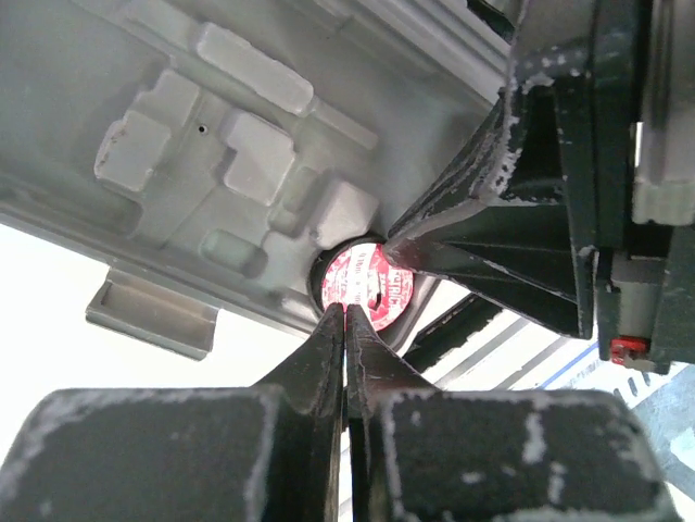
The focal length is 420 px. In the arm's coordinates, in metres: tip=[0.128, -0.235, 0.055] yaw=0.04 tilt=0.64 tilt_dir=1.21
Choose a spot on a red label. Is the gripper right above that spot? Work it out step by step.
Red label: pixel (361, 277)
Going straight down, the gripper lands at: (326, 289)
Offset right in the picture ≈ 0.015 m
Offset up in the picture ≈ 0.003 m
Picture right, in the arm's axes = (cos(yaw), sin(yaw)) = (cos(0.04), sin(0.04)) = (0.999, 0.040)
Picture up, in the arm's axes = (-sin(yaw), cos(yaw)) = (-0.040, 0.999)
Move = offset right × picture right + offset up × picture up = 0.015 × (0.999, 0.040) + 0.003 × (-0.040, 0.999) = (0.015, 0.004) m
Goal = tip + move = (0.128, -0.235) + (0.015, 0.004) = (0.143, -0.231) m
Length of the move = √(0.015² + 0.004²) = 0.016 m
Lined up (within 0.02 m)? 0.016 < 0.02, so yes
